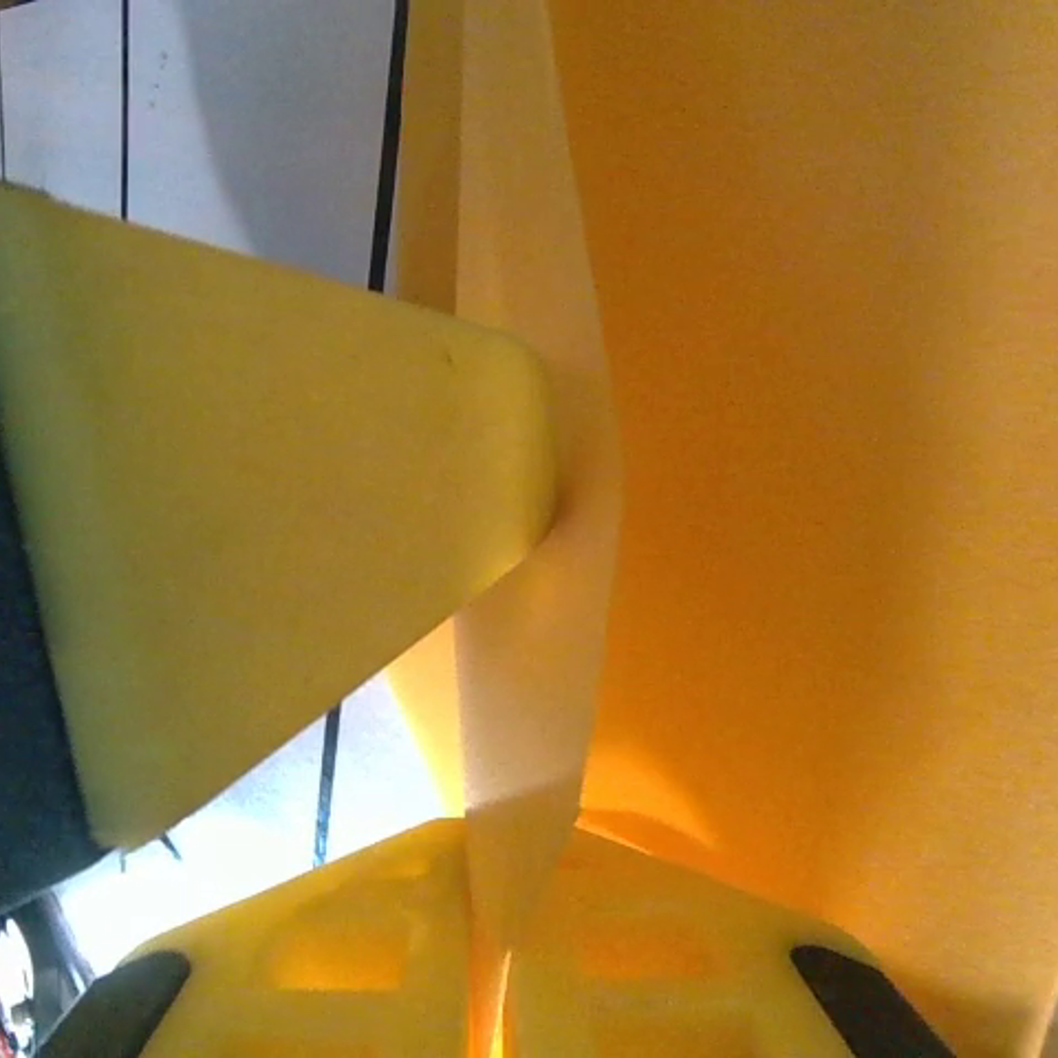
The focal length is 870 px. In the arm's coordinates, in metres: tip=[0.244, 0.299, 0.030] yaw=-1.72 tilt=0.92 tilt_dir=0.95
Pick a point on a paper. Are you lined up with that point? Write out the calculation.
Paper: at (860, 441)
Spot straight below the gripper: (585, 817)
Offset right in the picture ≈ 0.032 m
Offset up in the picture ≈ 0.043 m
Picture right, in the arm's axes = (cos(yaw), sin(yaw)) = (cos(-1.72), sin(-1.72)) = (-0.149, -0.989)
Picture up, in the arm's axes = (-sin(yaw), cos(yaw)) = (0.989, -0.149)
Move = offset right * picture right + offset up * picture up = 0.032 * (-0.149, -0.989) + 0.043 * (0.989, -0.149) = (0.038, -0.038) m
Target = tip + move = (0.244, 0.299) + (0.038, -0.038) = (0.282, 0.261) m
Length of the move = sqrt(0.038^2 + (-0.038)^2) = 0.054 m
Lined up (within 0.02 m)? 0.054 >= 0.02, so no
